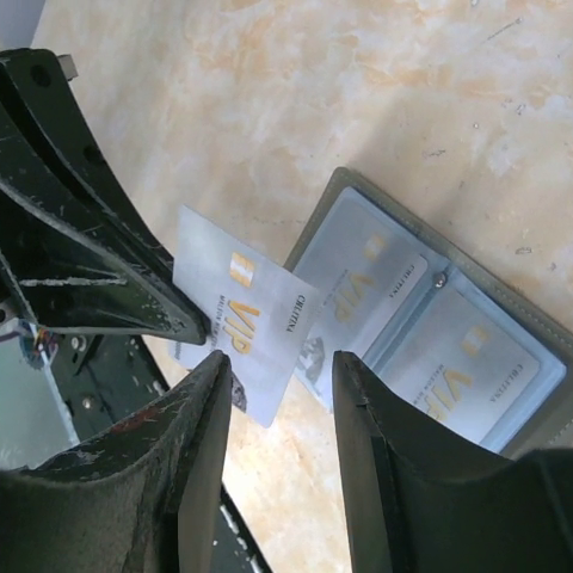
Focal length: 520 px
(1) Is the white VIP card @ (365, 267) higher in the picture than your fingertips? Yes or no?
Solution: Yes.
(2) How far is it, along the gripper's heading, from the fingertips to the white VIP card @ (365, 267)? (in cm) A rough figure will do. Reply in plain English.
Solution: Ignoring sideways offset, the white VIP card @ (365, 267) is ahead of the fingertips along the gripper's axis by 8 centimeters.
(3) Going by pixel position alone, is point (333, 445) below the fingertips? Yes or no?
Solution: Yes.
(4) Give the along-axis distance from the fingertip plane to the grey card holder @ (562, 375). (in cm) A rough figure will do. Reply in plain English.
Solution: Depth-wise, along the approach, the grey card holder @ (562, 375) lies in front of the fingers by 1 centimeter.
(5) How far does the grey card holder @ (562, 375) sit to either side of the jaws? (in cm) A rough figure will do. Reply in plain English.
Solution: The off-center distance of the grey card holder @ (562, 375) from the gripper centerline is 9 centimeters right.
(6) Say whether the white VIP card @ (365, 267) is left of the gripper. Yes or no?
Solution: No.
